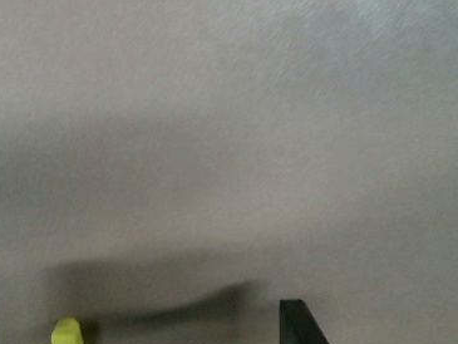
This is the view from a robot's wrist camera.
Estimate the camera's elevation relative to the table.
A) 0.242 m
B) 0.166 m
B
